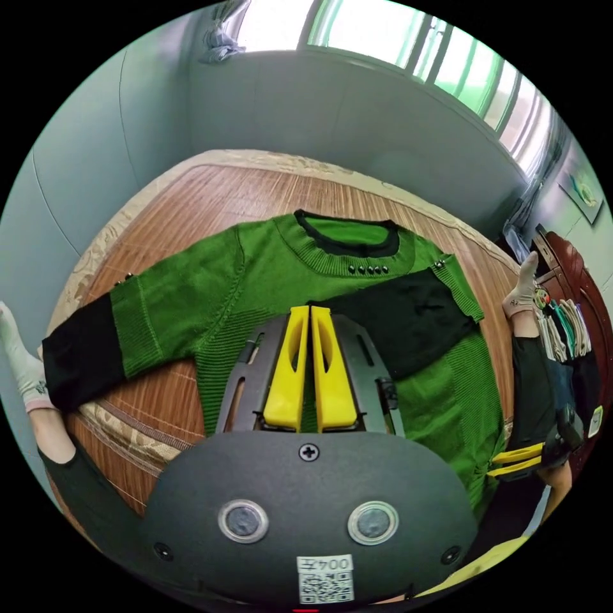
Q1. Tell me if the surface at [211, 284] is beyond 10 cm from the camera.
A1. yes

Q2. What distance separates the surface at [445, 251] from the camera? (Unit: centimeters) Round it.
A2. 42 cm

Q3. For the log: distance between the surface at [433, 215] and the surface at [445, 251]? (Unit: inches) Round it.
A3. 9 in

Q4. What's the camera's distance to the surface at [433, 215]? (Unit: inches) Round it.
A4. 21 in

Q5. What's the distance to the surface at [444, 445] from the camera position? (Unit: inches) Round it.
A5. 7 in

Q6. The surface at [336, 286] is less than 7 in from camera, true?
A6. no

